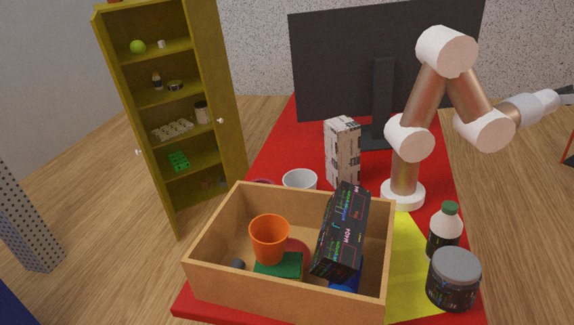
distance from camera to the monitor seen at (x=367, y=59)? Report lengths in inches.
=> 40.9in
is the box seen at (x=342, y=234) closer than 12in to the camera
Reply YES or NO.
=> NO
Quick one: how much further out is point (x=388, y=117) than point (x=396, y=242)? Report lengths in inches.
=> 12.5in
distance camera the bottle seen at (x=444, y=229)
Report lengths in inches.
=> 26.4in
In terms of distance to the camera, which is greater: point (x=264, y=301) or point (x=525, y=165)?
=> Point (x=525, y=165)
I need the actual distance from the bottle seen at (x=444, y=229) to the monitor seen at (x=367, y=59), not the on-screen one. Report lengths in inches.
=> 22.7in
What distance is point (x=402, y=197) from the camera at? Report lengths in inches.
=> 34.3in
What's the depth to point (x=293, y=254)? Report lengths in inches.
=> 27.2in
